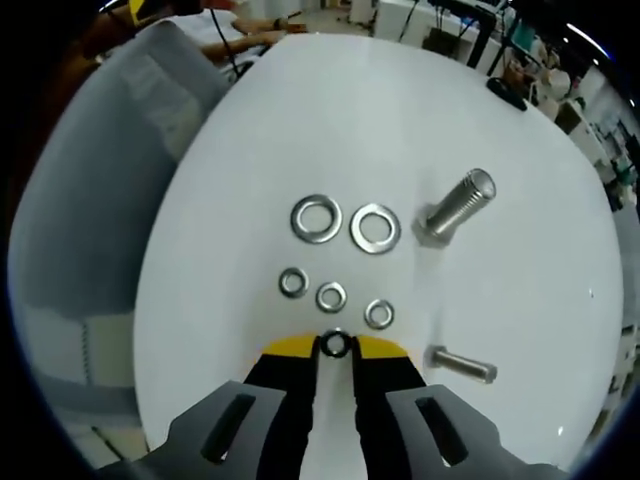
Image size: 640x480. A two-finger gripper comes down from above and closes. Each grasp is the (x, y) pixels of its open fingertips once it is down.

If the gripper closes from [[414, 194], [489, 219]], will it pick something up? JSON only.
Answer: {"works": true}

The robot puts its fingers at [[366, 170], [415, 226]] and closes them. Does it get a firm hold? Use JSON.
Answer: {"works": false, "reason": "misses"}

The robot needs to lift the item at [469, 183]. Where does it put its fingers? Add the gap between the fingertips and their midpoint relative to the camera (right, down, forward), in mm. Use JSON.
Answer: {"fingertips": [[435, 182], [476, 236]], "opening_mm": 42, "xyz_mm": [76, -21, 108]}

